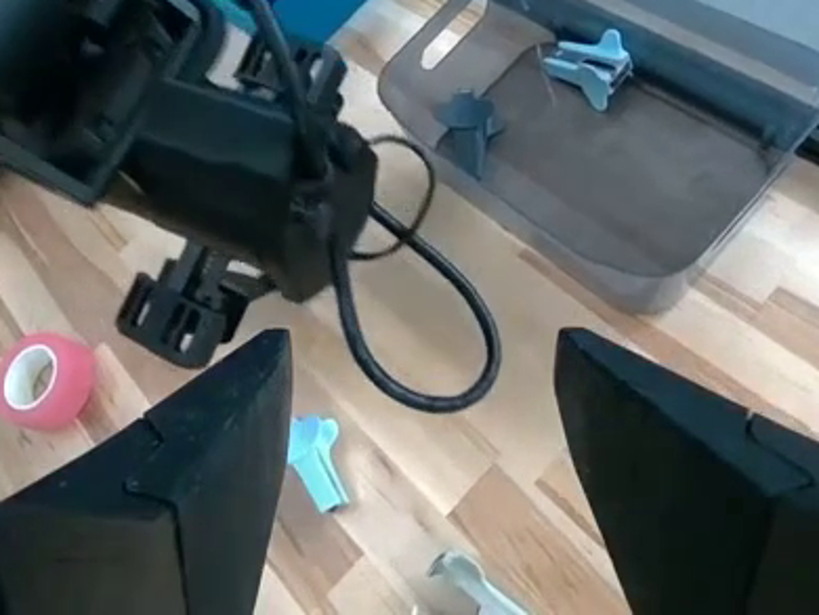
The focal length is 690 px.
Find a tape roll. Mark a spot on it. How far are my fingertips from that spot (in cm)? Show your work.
Where the fingertips would meet: pixel (436, 357), depth ≈ 10.9 cm
Tape roll: pixel (47, 372), depth ≈ 46.9 cm
Forward = object depth − fingertip depth = 46.9 − 10.9 = 36.0 cm
Right of the fingertips ≈ -23.3 cm
Down from the fingertips ≈ 7.2 cm
Total distance = √(forward² + right² + down²) = √(36.0² + (-23.3)² + 7.2²) = 43.5 cm
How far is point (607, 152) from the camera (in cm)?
41.3
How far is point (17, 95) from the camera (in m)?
0.205
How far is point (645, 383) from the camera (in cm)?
8.4
